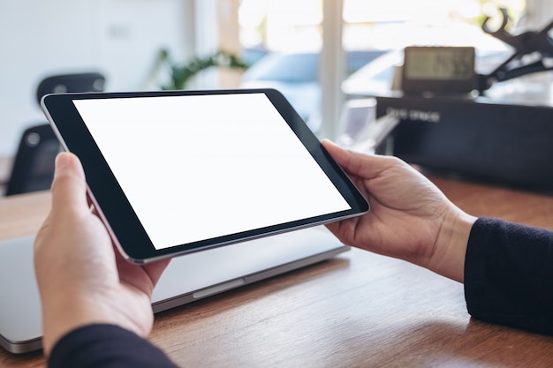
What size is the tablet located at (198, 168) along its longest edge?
185 mm
